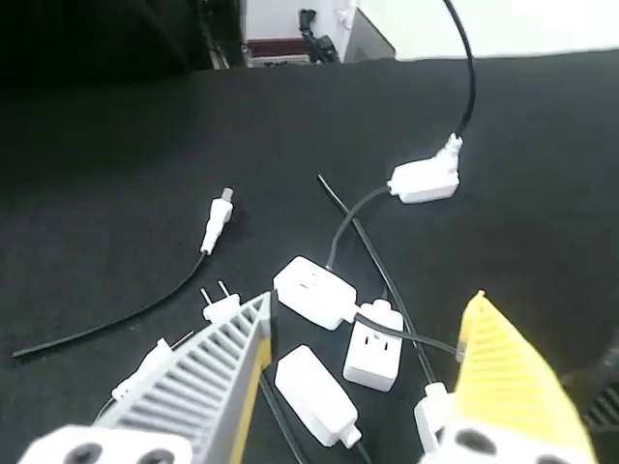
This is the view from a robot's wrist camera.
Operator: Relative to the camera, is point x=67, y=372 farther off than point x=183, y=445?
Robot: Yes
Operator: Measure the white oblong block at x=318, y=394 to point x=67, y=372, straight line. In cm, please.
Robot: 14.3
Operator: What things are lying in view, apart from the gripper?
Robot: White plugs, outlet blocks and dark cords
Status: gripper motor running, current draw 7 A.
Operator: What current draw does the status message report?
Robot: 7 A
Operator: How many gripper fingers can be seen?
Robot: Two
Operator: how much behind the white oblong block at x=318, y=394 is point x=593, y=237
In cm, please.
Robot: 11.7
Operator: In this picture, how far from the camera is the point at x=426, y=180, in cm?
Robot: 35.2
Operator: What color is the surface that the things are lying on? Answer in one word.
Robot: Black
